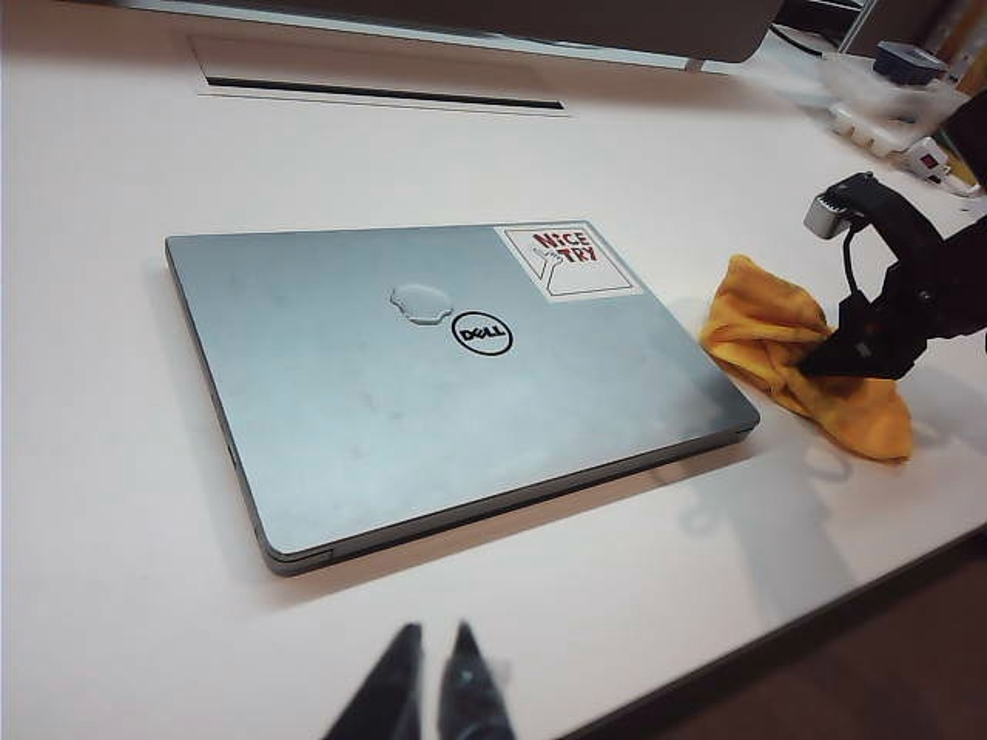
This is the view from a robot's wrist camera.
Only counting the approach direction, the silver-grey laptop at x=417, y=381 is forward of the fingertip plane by 28 centimeters.
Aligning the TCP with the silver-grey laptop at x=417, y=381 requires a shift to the left.
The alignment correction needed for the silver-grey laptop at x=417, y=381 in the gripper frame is 4 centimeters left and 12 centimeters down.
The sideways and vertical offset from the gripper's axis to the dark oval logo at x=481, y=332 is 1 centimeter left and 11 centimeters down.
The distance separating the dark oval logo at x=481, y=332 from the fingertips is 35 centimeters.
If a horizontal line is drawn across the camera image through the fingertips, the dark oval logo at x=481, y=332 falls above it.
